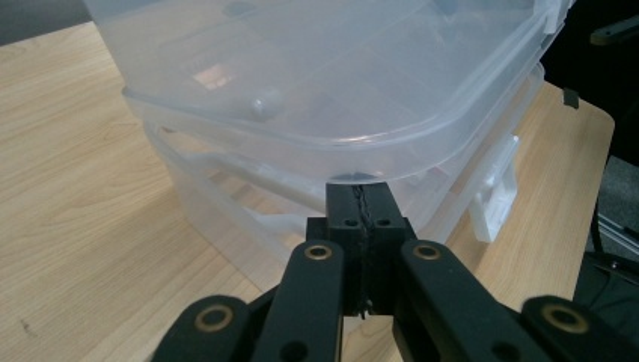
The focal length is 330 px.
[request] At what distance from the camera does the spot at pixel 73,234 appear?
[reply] 9.8 inches
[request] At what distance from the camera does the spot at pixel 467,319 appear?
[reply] 2.1 inches
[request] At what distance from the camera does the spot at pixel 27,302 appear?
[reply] 8.5 inches
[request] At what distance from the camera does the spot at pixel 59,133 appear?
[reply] 11.8 inches
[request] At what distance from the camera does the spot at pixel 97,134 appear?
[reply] 12.1 inches
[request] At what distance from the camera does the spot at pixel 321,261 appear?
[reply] 2.8 inches
